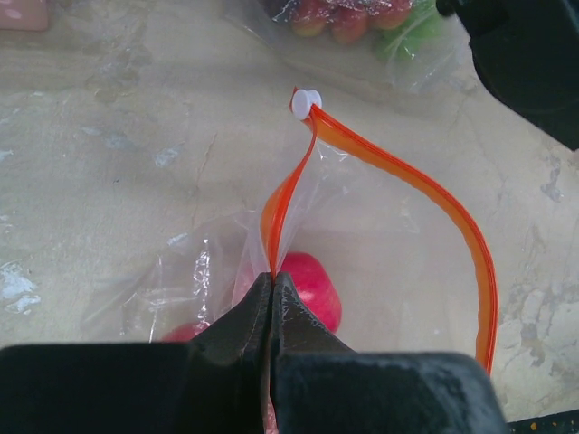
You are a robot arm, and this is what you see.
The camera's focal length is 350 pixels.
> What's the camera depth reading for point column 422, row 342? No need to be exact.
0.33 m
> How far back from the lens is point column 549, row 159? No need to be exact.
0.41 m
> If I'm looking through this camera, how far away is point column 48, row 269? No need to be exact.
0.24 m
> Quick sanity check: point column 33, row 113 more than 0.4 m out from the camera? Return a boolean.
false
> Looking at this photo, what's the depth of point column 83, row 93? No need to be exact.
0.26 m
